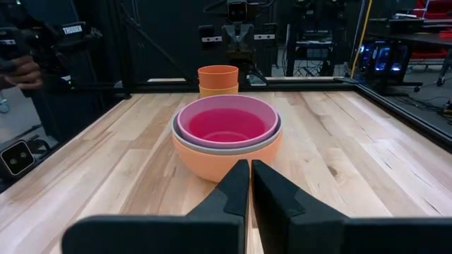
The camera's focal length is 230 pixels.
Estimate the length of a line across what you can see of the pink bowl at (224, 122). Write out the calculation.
True span ≈ 14.5 cm
Edge pixels: (177, 122), (277, 122)
Span in the image = 277 - 177 = 100 px
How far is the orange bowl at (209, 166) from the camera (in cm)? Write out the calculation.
True span ≈ 13.6 cm
Edge pixels: (180, 159), (275, 157)
Span in the image = √((275 - 180)² + (159 - 157)²) = 95 px
Distance from the camera = focal length · true span / span in the image = 230 · 13.6 / 95 = 32.9 cm
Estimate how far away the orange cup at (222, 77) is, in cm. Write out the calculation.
True span ≈ 7.5 cm
Edge pixels: (199, 77), (238, 77)
Span in the image = 238 - 199 = 39 px
Distance from the camera = focal length · true span / span in the image = 230 · 7.5 / 39 = 44.2 cm
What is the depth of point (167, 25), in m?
1.175
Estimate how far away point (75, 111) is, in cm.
195.8
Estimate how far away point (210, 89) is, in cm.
44.3
